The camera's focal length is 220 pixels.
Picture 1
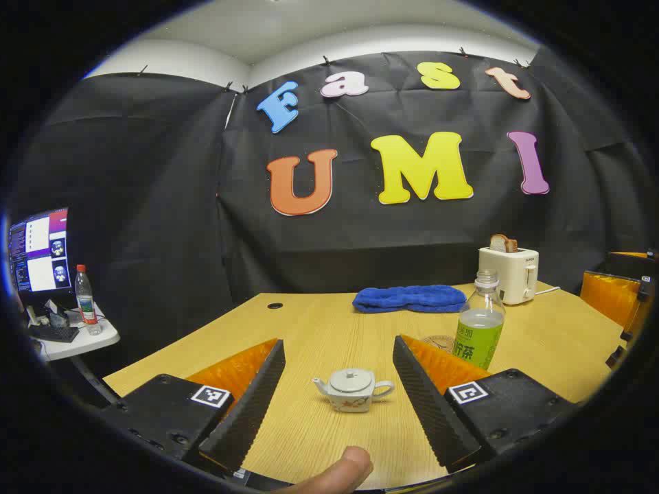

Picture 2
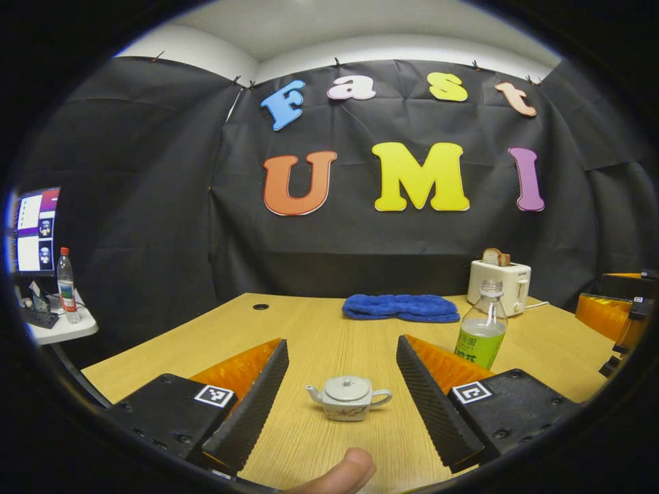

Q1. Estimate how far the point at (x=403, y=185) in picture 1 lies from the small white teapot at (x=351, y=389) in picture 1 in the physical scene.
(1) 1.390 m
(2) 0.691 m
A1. (2)

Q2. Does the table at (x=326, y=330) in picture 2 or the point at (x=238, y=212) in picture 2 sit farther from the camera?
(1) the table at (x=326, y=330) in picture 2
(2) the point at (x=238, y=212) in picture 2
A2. (2)

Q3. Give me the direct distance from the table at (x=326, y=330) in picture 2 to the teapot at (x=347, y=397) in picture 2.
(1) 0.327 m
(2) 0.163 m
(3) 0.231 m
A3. (1)

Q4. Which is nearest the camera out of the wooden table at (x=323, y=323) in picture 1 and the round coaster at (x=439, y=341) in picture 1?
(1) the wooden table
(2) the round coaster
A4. (2)

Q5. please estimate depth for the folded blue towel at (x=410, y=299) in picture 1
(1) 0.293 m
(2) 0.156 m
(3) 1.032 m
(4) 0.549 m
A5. (4)

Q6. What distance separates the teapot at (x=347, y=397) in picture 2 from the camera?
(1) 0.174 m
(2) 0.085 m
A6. (1)

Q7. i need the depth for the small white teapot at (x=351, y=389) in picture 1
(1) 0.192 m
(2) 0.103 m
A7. (1)

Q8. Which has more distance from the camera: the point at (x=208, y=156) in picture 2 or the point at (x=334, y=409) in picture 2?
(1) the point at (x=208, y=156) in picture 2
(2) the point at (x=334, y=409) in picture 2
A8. (1)

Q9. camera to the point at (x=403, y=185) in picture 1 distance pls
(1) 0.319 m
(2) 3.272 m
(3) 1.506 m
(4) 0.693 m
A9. (4)

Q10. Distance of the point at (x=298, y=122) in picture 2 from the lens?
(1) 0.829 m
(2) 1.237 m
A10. (1)

